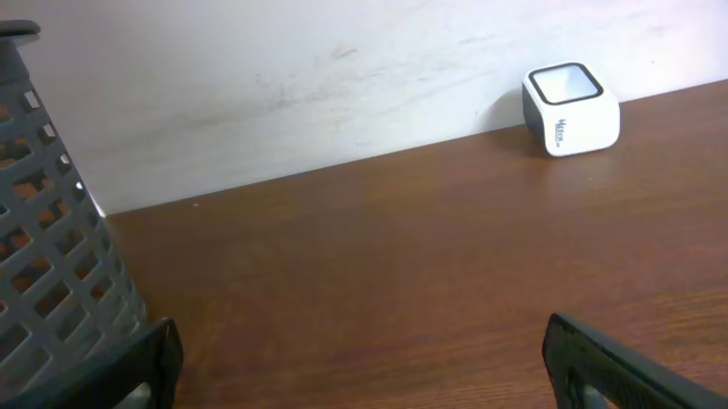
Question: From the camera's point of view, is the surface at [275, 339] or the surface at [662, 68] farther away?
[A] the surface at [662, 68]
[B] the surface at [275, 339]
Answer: A

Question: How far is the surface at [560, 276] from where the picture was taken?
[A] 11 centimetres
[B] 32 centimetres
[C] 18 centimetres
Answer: B

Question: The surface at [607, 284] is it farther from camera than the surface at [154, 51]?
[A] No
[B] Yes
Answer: A

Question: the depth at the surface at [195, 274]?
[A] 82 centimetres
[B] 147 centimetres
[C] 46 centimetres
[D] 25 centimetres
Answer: C

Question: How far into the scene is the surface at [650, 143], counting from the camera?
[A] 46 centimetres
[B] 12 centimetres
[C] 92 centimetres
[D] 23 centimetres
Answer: A

